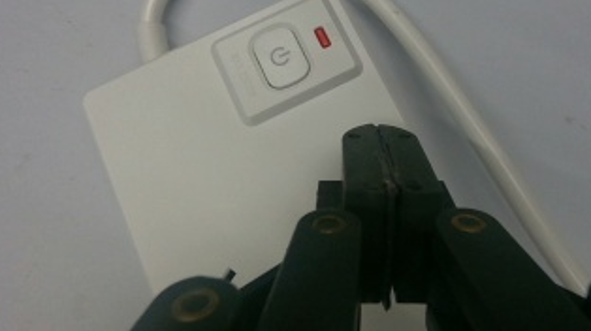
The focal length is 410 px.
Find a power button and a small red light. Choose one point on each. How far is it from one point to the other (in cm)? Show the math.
Power button: at (277, 51), depth ≈ 12.0 cm
Small red light: at (322, 36), depth ≈ 12.1 cm
Gap in the image plane ≈ 1.4 cm
Depth gap = 12.1 - 12.0 = 0.1 cm
Distance = √(gap in the image plane² + depth gap²) = √(1.4² + 0.1²) = 1.4 cm
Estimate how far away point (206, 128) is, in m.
0.119
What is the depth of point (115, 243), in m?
0.139
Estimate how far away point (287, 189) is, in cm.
11.5
